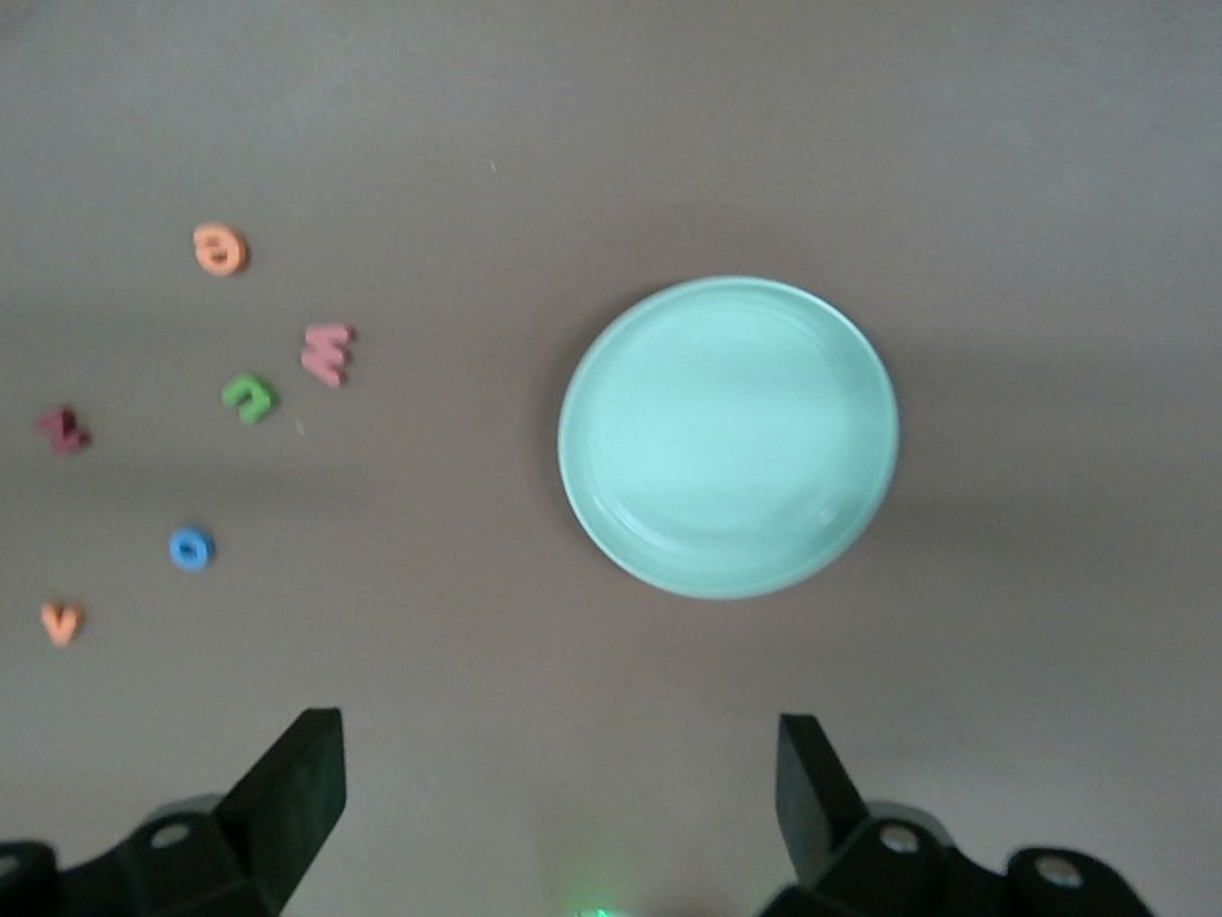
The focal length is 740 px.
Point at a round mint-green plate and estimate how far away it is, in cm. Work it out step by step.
Pixel: (732, 421)
Edge pixels: (560, 437), (898, 437)
Apparent span = 898 - 560 = 338 px
Real span: about 19.9 cm
Distance from the camera = focal length * real span / apparent span = 740 * 19.9 / 338 = 43.6 cm
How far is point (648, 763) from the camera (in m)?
0.548
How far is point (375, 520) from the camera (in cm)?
47.9
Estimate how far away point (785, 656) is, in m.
0.514
